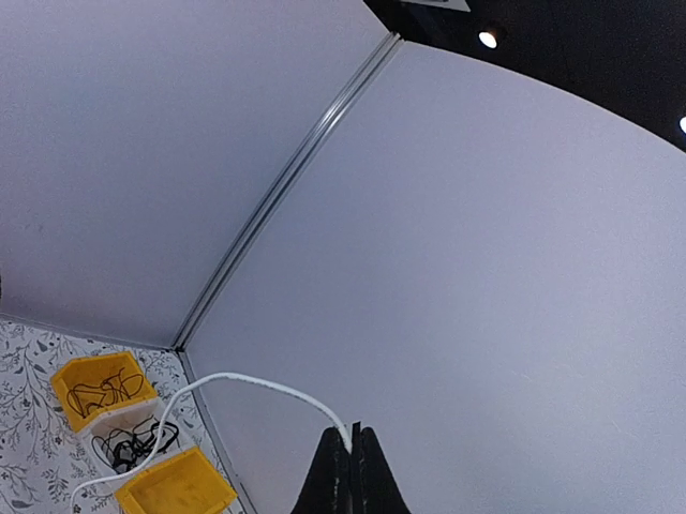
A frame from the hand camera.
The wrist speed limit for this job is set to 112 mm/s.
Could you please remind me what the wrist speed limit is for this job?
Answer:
The wrist speed limit is 112 mm/s.
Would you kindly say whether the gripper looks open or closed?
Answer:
Closed, or nearly so
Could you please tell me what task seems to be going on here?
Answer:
Handling or sorting cables
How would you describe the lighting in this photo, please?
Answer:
Rather dim, with a bluish tint
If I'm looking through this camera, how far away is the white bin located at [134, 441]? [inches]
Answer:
20.8
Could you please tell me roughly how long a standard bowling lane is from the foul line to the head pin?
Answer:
About 18 metres (60 feet)
